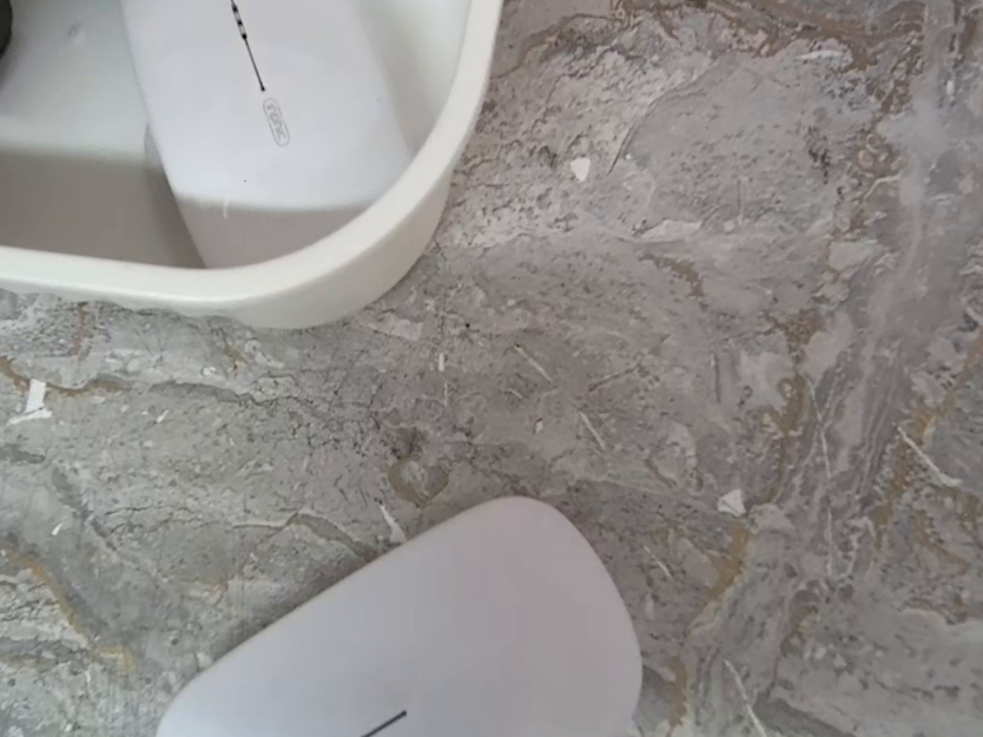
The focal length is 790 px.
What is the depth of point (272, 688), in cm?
17.3
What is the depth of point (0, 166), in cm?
22.5
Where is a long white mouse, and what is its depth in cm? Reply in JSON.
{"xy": [279, 137], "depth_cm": 18.4}
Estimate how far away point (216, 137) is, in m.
0.185
